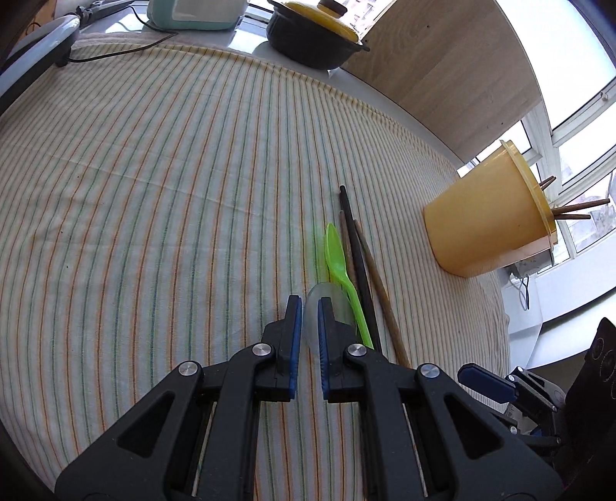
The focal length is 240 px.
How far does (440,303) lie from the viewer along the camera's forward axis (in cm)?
21.1

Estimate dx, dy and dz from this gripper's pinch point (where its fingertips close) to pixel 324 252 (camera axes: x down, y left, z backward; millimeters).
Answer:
(-29, -11, -28)

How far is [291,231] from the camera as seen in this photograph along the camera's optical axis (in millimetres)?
151

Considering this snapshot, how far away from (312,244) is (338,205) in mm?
48

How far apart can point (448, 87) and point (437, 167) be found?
0.257 meters

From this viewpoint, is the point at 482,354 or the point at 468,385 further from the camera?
the point at 482,354

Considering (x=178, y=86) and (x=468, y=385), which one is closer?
(x=468, y=385)

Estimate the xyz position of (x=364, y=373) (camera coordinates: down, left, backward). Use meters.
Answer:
(0.042, -0.018, -0.067)

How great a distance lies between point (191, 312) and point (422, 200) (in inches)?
11.22

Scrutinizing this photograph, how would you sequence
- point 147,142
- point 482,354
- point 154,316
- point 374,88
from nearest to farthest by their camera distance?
point 154,316 → point 147,142 → point 482,354 → point 374,88

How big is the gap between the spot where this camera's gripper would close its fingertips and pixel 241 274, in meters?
0.041

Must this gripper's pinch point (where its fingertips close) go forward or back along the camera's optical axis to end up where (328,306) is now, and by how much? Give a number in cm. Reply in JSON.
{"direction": "back", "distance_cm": 2.1}

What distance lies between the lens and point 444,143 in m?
0.577

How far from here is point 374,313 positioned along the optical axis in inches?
6.03

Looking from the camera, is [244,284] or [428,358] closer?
[244,284]

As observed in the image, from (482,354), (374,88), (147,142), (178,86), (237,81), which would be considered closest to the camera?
(147,142)

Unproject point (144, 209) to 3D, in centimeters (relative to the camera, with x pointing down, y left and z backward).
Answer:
(-1.8, 8.8, -10.5)

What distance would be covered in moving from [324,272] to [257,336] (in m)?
0.060

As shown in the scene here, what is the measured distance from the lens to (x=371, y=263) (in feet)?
0.574

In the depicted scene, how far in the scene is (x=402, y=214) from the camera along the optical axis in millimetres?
234

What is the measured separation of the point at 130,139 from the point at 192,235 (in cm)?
8.4

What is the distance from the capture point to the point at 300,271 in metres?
0.143

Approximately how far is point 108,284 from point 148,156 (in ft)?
0.265

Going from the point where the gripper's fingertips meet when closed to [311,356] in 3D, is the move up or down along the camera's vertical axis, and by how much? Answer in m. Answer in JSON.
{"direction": "down", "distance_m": 0.029}

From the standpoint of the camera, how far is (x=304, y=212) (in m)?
0.163

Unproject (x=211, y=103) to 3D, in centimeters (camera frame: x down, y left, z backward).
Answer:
(-11.5, 8.0, -15.9)

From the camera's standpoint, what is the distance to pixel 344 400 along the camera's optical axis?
0.066m
